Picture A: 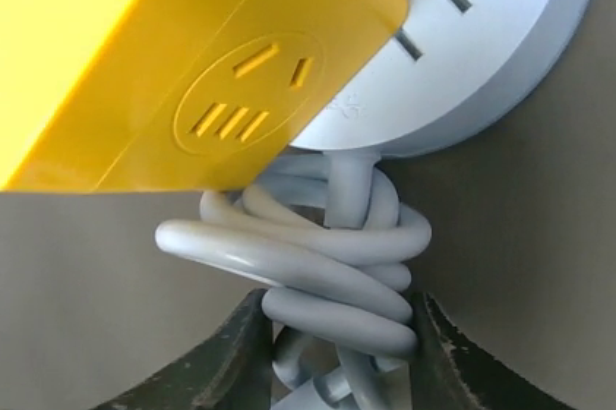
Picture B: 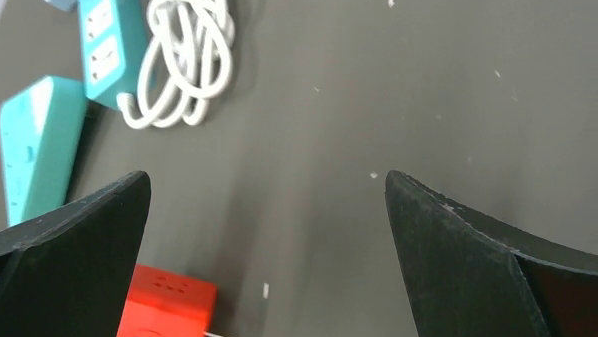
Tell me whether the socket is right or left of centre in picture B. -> left
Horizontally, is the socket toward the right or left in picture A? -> right
